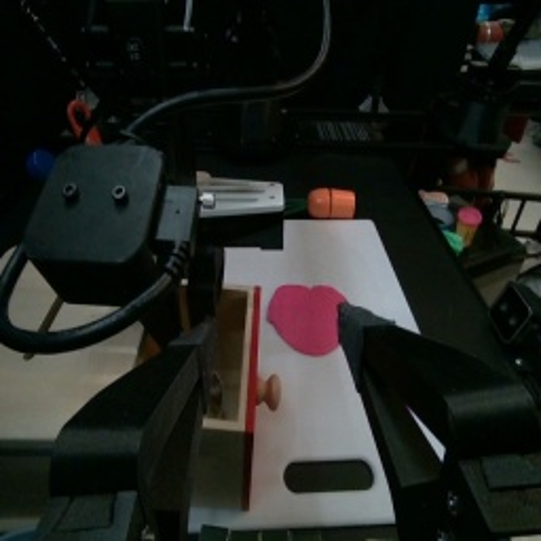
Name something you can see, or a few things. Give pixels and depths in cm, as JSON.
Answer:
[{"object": "knob", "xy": [271, 392], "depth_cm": 27.5}]

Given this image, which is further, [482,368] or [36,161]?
[36,161]

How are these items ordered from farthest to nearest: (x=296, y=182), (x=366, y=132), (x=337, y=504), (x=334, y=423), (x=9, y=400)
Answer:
(x=366, y=132) → (x=296, y=182) → (x=334, y=423) → (x=337, y=504) → (x=9, y=400)

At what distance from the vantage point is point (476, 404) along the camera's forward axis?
0.073 metres

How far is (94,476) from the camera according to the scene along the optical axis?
2.71 inches

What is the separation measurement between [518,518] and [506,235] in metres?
1.164

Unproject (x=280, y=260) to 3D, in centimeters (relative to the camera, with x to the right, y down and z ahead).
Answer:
(1.3, -1.1, 48.7)

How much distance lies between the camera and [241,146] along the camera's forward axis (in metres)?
0.705

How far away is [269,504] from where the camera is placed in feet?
0.887

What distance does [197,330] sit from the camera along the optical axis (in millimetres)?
126

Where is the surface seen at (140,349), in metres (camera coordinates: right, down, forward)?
(-0.091, 0.041, 0.228)

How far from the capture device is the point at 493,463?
0.234 ft

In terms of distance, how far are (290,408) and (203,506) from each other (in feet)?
0.357

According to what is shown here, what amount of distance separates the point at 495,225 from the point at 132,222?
119.0 centimetres

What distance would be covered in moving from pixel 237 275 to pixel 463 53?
0.880m

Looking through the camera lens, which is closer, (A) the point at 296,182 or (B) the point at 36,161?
(B) the point at 36,161

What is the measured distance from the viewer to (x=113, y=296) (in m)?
0.156

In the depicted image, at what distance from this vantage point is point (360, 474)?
0.291 m
